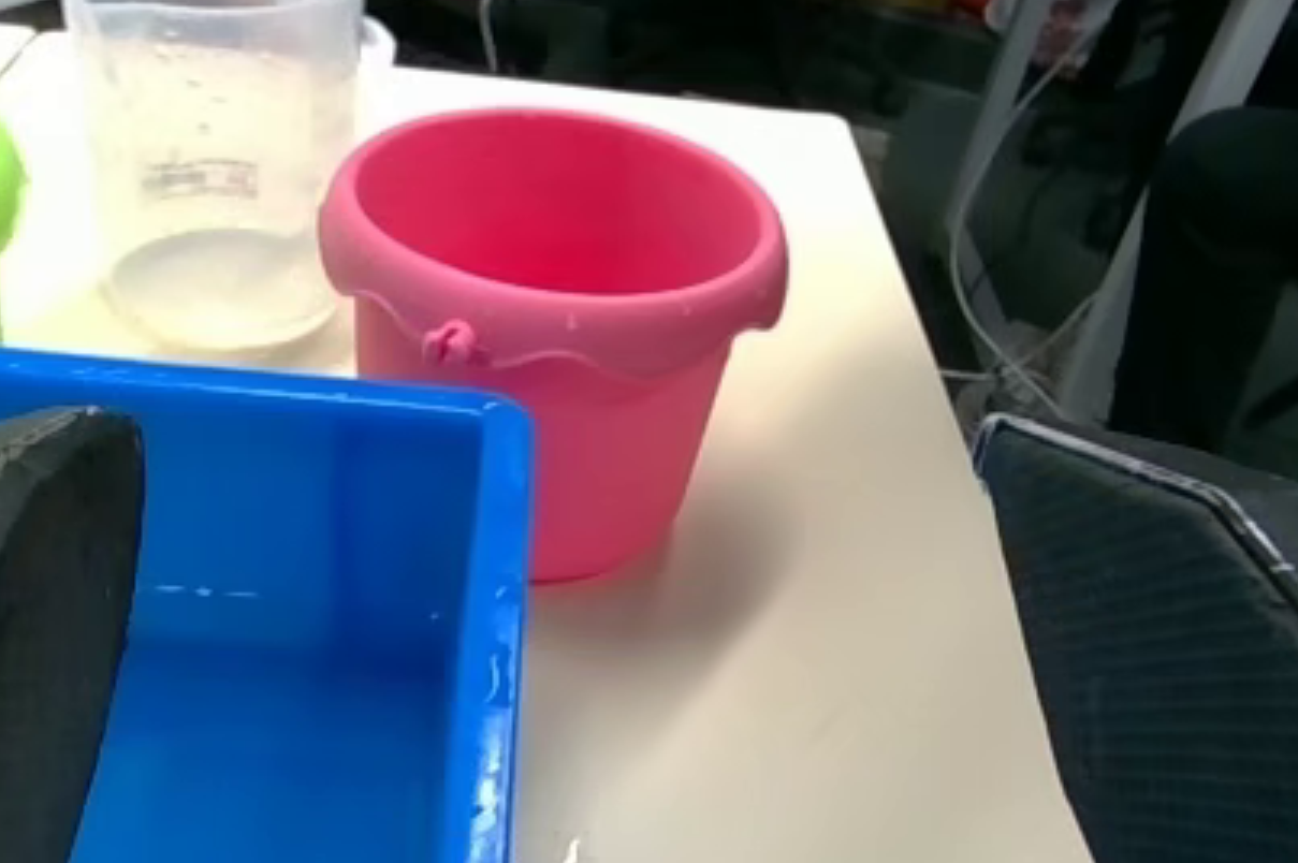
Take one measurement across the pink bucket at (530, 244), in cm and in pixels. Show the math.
Real size: about 11.4 cm
Edge pixels: (427, 121), (698, 444)
Size in pixels = sqrt((698 - 427)^2 + (444 - 121)^2) = 422 px
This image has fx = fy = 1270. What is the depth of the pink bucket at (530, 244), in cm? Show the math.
Depth = focal length * real size / size in pixels = 1270 * 11.4 / 422 = 34.3 cm
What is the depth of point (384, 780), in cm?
26.2
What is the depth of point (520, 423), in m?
0.252
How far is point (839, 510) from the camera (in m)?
0.370
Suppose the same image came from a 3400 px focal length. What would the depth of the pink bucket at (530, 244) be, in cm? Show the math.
Depth = focal length * real size / size in pixels = 3400 * 11.4 / 422 = 91.8 cm
